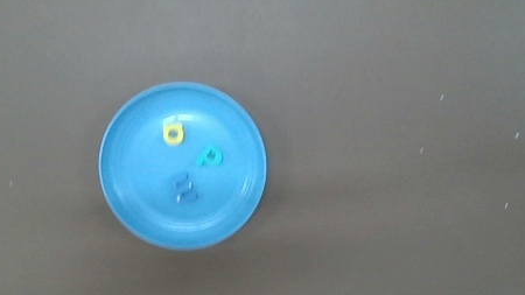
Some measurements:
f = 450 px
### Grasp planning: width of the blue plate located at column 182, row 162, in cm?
19.6

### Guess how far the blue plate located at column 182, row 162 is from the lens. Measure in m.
0.546

